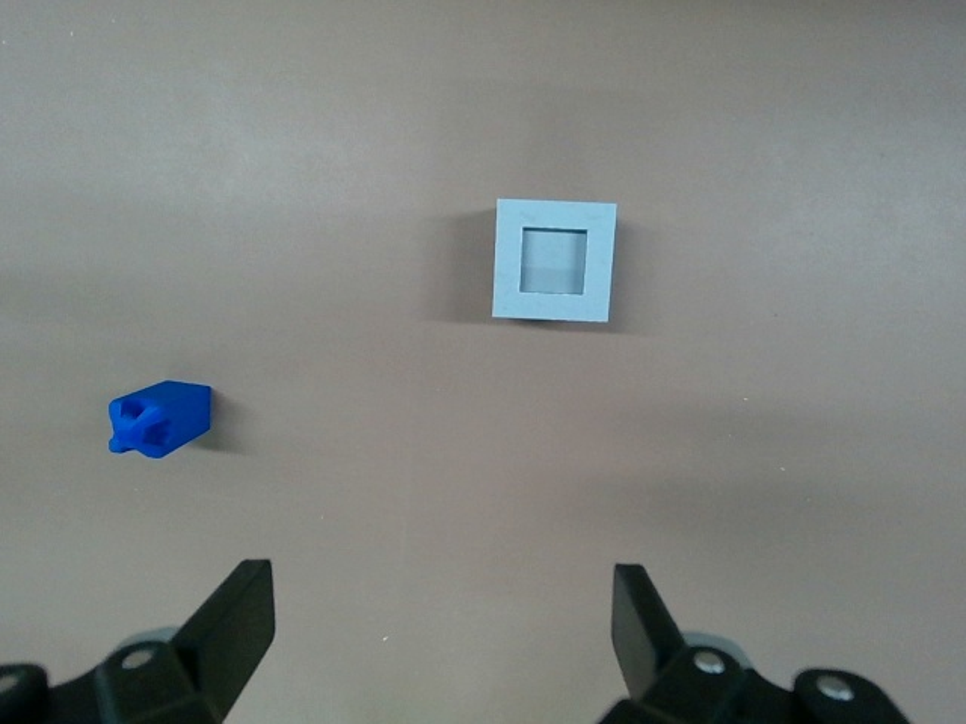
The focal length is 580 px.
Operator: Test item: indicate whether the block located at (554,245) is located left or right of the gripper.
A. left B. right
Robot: B. right
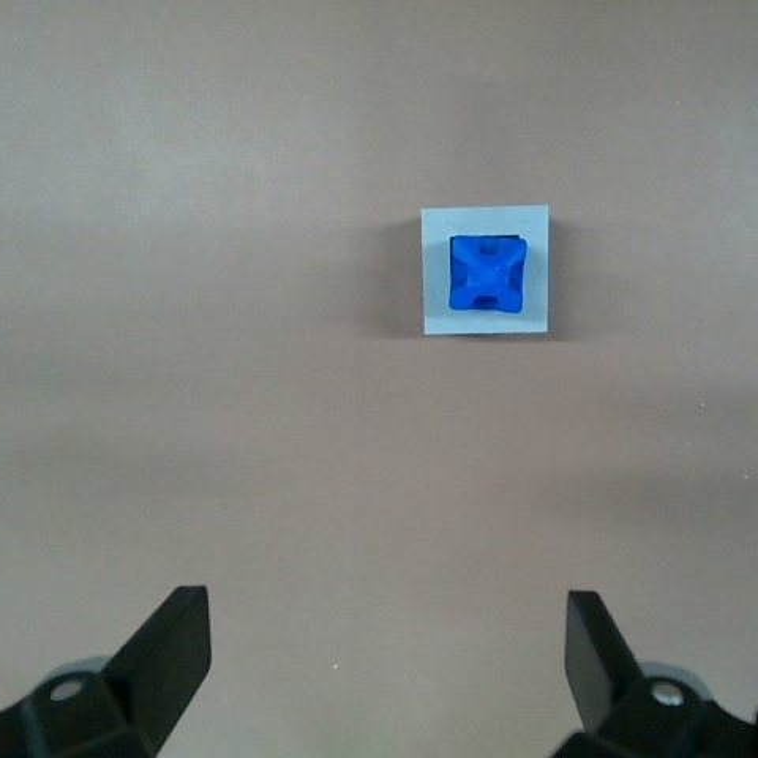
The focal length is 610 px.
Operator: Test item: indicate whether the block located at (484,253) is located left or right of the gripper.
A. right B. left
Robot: A. right
